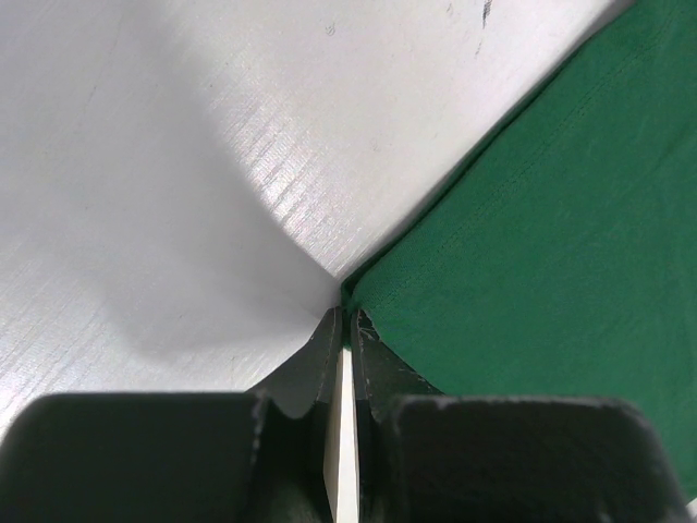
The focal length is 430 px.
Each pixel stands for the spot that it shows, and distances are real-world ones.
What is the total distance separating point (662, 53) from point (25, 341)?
0.234 meters

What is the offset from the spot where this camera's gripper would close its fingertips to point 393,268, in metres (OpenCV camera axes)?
(0.017, -0.017, 0.002)

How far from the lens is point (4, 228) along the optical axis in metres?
0.099

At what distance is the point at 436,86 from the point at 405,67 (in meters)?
0.012

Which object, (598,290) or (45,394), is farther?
(598,290)

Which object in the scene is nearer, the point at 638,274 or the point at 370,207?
the point at 370,207

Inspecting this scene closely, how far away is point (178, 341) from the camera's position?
0.425ft

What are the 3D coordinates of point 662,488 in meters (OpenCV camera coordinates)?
(0.022, 0.015, 0.029)

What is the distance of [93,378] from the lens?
12.4 centimetres

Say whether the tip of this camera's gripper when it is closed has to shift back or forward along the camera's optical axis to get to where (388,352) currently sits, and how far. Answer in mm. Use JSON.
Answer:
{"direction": "back", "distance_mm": 48}

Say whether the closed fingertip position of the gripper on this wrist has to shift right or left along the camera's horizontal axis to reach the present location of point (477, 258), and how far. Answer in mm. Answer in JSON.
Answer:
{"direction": "right", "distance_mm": 51}

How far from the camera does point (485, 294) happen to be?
0.587 ft

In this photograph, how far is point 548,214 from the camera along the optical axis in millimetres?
175

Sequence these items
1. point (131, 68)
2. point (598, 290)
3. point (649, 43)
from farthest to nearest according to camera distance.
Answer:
point (598, 290)
point (649, 43)
point (131, 68)

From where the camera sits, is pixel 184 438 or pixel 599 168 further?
pixel 599 168

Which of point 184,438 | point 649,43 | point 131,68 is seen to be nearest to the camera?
point 184,438

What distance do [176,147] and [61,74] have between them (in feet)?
0.088

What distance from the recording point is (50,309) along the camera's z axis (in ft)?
0.363

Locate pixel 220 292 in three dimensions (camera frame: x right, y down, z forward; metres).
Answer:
(-0.039, 0.007, 0.128)

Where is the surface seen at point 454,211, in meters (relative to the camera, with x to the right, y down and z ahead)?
(0.037, -0.020, 0.153)

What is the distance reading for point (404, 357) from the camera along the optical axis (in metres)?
0.173

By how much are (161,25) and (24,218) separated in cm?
5.5

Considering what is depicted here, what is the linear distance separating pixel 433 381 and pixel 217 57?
0.490 feet

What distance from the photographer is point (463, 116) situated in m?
0.137

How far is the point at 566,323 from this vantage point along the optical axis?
21.2 centimetres

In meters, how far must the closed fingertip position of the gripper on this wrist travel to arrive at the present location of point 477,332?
0.069
